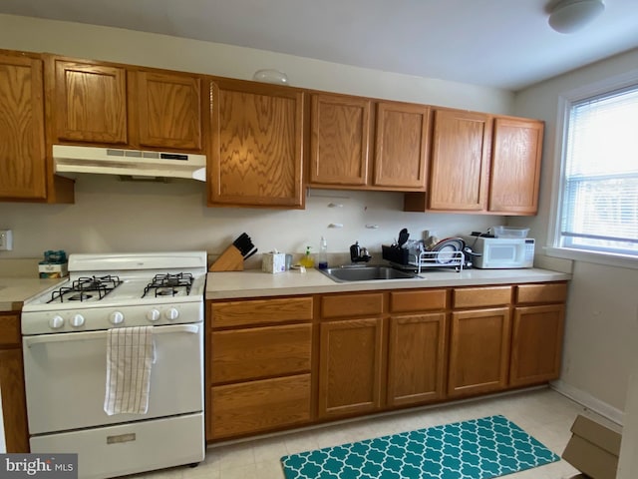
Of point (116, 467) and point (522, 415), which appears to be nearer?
point (116, 467)

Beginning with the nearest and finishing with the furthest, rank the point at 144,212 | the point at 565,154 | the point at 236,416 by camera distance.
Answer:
the point at 236,416 < the point at 144,212 < the point at 565,154

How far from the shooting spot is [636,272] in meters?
2.17

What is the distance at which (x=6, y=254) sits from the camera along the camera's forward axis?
205 centimetres

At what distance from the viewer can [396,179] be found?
2.42 metres

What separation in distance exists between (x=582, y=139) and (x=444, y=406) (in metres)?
2.28

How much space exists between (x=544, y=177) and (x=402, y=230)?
1317 millimetres

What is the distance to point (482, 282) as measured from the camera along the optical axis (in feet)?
7.57

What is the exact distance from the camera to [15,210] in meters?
2.05

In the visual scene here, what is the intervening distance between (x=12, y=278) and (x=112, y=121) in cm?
114

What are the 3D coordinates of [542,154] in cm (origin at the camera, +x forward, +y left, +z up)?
(279, -189, 72)

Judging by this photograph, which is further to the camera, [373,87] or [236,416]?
[373,87]

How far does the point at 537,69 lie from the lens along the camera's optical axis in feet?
8.38

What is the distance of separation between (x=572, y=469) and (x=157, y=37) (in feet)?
11.7

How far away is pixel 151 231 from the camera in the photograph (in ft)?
7.41

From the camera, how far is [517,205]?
8.98 ft

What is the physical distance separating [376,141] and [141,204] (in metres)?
1.68

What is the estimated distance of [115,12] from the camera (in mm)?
1927

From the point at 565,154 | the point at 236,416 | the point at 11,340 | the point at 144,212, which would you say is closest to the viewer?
the point at 11,340

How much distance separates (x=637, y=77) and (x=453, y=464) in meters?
2.70

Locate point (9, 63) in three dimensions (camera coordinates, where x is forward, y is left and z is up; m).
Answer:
(1.72, 1.61, 0.92)

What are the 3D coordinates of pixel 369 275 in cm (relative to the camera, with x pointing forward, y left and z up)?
(267, -41, -29)
